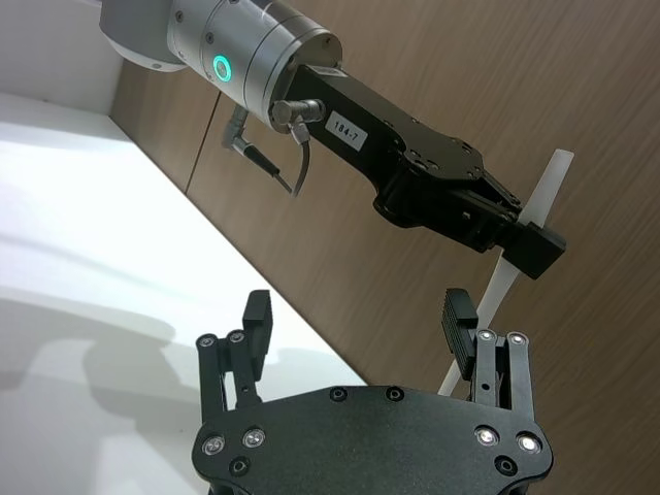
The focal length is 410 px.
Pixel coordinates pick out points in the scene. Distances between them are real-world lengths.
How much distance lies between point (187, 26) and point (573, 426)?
41.7cm

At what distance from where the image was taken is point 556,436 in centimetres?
35.6

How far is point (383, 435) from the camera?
0.12 m

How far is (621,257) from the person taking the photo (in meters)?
0.33

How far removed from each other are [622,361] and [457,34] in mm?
347

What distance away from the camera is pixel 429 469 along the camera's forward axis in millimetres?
104

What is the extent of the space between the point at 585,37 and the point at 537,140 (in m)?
0.09

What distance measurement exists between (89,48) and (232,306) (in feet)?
2.54

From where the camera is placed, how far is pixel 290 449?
0.11 metres

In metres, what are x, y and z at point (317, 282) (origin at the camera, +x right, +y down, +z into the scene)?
(-0.019, 0.046, 0.534)

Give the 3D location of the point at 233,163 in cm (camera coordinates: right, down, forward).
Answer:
(-15.8, -13.4, 65.0)

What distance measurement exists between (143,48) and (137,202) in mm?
453

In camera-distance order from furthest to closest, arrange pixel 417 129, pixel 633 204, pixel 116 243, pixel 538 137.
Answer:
pixel 116 243 → pixel 538 137 → pixel 633 204 → pixel 417 129

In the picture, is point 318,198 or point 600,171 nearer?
point 600,171

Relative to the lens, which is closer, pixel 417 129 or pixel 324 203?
pixel 417 129

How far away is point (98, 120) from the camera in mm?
920

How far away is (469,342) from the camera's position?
0.481ft

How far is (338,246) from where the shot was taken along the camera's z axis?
510 millimetres

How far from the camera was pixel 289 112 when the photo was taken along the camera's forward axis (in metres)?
0.17

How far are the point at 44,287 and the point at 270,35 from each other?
1.206 ft

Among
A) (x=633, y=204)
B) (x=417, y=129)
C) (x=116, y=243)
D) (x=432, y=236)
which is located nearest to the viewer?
(x=417, y=129)

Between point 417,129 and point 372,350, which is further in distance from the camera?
point 372,350

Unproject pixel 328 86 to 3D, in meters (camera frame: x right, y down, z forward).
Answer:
(-0.002, -0.073, 0.182)
